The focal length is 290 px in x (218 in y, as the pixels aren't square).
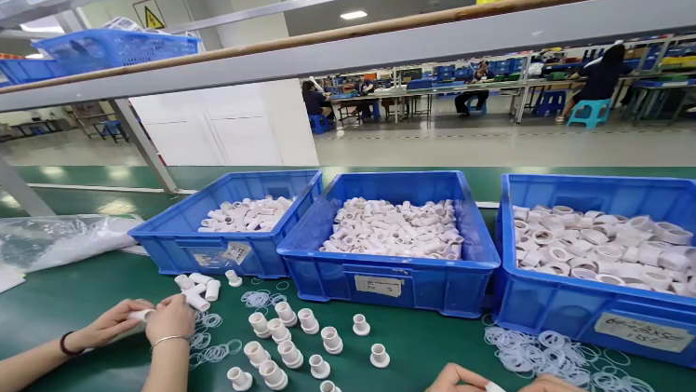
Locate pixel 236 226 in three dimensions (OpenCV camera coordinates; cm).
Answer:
(-34.4, 12.5, 88.5)

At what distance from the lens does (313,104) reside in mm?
5576

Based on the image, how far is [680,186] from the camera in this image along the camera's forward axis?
0.664 metres

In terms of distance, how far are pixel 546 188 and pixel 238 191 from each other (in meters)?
0.942

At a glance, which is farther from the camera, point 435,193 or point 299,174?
point 299,174

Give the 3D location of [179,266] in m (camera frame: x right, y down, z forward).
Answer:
(-0.408, 0.225, 0.684)

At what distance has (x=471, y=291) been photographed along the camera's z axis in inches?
19.02

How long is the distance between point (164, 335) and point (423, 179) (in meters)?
0.748

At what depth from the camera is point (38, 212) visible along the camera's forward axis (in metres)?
0.882

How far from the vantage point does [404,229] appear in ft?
2.427

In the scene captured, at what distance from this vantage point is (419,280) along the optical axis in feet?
1.587

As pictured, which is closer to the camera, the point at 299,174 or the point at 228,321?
the point at 228,321

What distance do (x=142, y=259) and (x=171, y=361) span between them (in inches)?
21.54

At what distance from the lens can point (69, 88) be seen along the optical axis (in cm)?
54.3

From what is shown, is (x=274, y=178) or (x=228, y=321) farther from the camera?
(x=274, y=178)

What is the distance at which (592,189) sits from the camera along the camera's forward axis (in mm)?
726

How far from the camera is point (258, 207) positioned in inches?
37.65

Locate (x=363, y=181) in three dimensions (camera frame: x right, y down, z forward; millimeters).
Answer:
(47, -59, 894)

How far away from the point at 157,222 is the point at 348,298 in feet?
1.749

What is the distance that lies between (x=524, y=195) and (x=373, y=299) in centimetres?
54.9

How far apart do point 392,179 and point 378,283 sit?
1.516 feet
